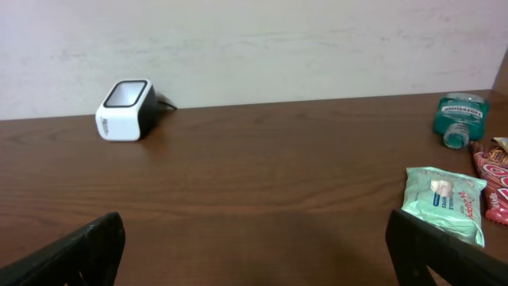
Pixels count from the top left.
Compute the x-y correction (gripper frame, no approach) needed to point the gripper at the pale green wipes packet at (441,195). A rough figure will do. Aligning the claw with the pale green wipes packet at (441,195) in gripper coordinates takes 0.21 metres right and 0.10 metres down.
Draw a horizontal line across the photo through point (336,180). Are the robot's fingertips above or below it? In the photo, the robot's fingertips are below point (336,180).
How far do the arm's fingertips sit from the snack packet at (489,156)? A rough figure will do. The straight-line distance between the gripper tips and the snack packet at (489,156) is 0.44 metres.
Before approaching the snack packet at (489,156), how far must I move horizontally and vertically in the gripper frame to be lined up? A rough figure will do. To line the gripper up with the snack packet at (489,156) in its own frame, it should move 0.34 metres right and 0.10 metres down.
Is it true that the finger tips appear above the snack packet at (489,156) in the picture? No.
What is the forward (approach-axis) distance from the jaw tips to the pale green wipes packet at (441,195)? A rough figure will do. The gripper's remaining advance to be level with the pale green wipes packet at (441,195) is 0.16 metres.
